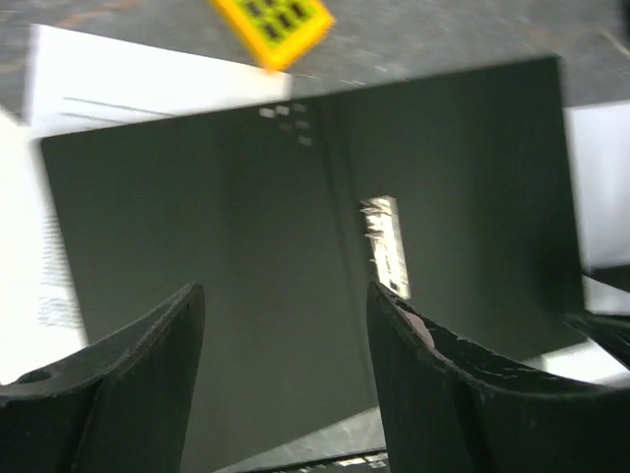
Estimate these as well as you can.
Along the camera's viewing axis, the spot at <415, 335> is 0.097 m out.
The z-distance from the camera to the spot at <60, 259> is 0.345 m.
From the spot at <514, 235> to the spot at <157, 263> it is 0.350 m.
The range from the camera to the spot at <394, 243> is 0.415 m.
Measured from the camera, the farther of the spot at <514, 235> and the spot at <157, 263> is the spot at <514, 235>.
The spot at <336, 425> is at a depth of 0.416 m.
